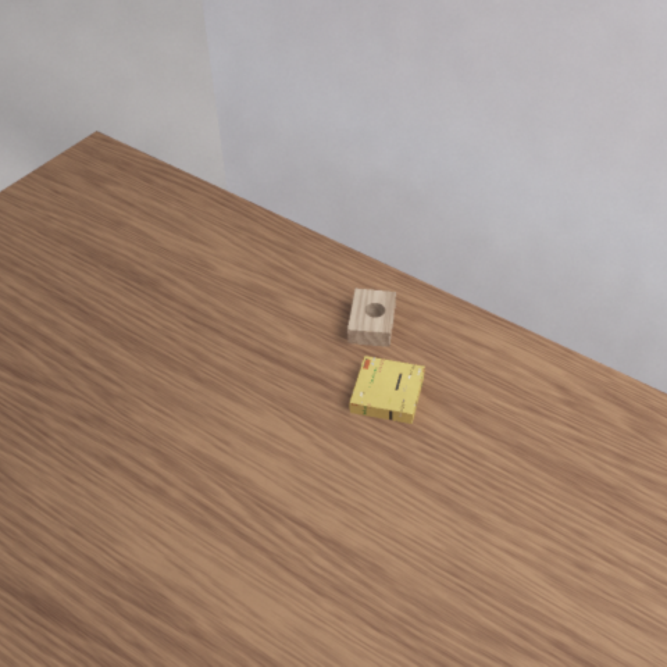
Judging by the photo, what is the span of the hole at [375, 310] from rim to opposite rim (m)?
0.029 m
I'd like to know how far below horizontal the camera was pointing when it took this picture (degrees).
47 deg
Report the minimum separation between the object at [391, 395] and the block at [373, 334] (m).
0.039 m
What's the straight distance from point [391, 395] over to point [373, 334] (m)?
0.108 m
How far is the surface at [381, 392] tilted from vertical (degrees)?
90 deg
